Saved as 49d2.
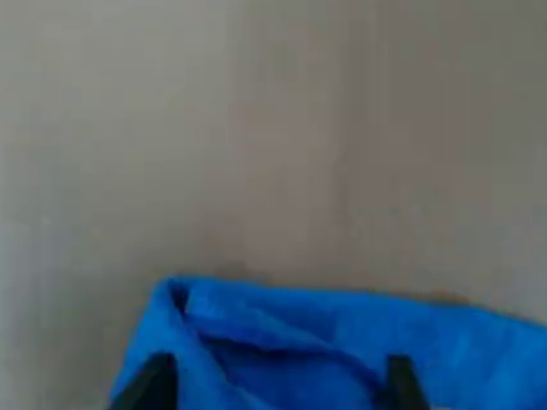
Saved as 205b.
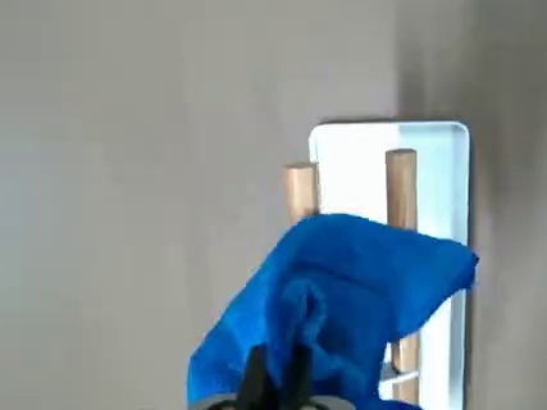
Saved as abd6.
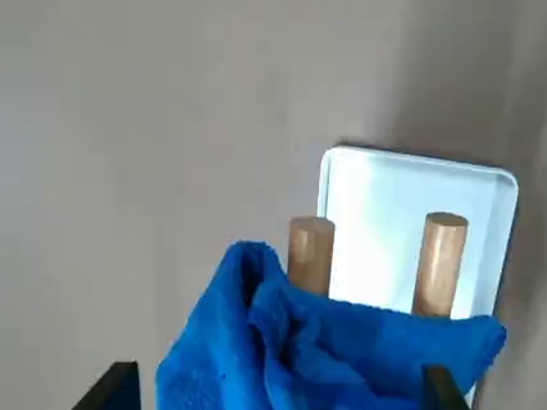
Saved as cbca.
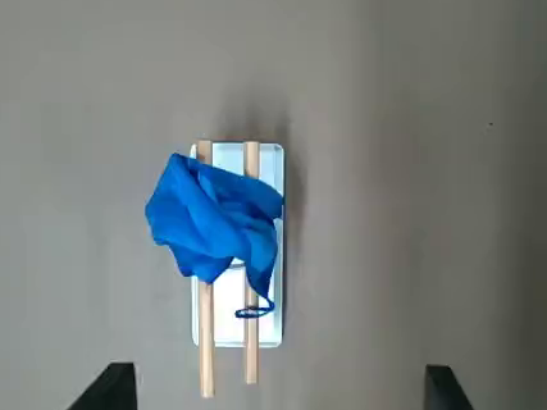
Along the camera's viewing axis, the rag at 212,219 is 16 inches out.
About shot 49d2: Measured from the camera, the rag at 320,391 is 6 inches away.
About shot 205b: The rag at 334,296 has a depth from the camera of 7 inches.
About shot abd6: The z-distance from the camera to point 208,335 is 6 inches.
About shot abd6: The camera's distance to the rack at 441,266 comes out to 7 inches.
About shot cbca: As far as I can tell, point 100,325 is 24 inches from the camera.
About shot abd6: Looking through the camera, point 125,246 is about 15 inches away.
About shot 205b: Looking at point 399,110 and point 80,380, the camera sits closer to point 399,110.
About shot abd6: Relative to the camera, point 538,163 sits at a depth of 9 inches.
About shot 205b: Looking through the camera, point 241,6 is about 13 inches away.
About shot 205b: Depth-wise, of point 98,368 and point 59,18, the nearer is point 59,18.
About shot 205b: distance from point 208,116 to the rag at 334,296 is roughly 9 inches
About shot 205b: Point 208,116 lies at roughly 15 inches from the camera.
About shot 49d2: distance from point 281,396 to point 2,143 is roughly 5 inches
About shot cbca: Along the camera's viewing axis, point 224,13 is 22 inches out.
